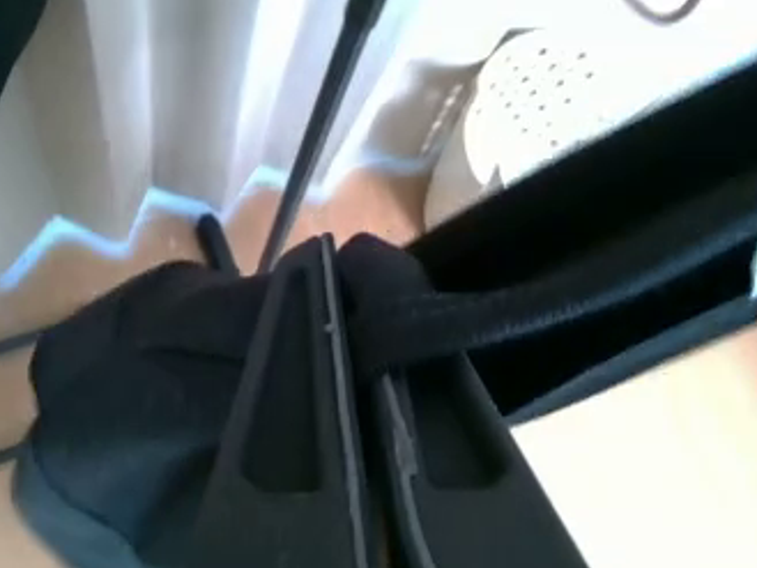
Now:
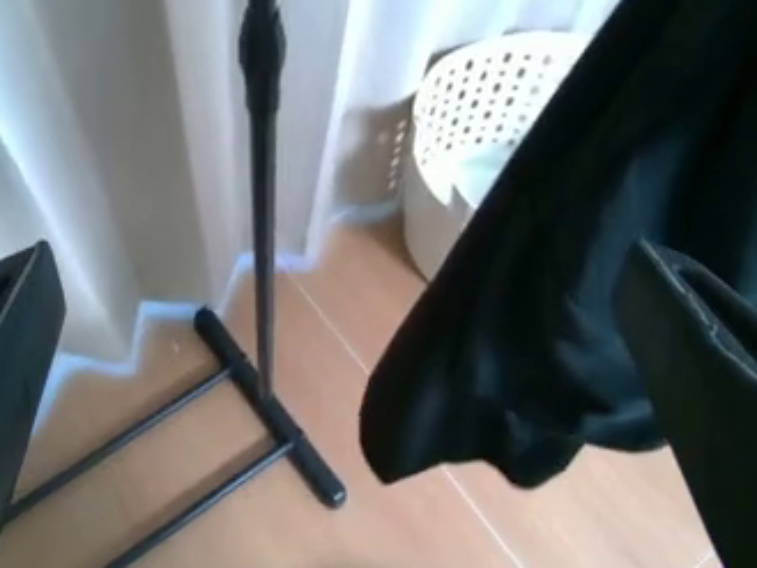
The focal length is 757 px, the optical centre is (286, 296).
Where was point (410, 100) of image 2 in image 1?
[475, 67]
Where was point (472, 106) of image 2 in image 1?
[531, 94]
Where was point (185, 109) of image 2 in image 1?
[263, 3]
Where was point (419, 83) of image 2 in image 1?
[489, 55]
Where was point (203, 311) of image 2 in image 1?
[208, 216]
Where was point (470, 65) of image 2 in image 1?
[543, 53]
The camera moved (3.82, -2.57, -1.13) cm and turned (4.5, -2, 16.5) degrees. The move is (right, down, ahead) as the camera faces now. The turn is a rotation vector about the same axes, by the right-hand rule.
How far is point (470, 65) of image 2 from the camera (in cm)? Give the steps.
In image 1: (543, 53)
Lens distortion: small
Corrected for the turn = (543, 53) rotated by (-4.5, 2, -16.5) degrees = (495, 49)
Disparity in x = 495 − 470 = 25 px
Pixels from centre = 495 − 286 = 209 px
Depth = (focal length × move right − pixels from centre × move ahead) ÷ disparity = (757 × 3.82 − 209 × (-1.13)) ÷ 25 = (2891.74 − (-236.17)) ÷ 25 = 3127.91 ÷ 25 = 125.1 cm
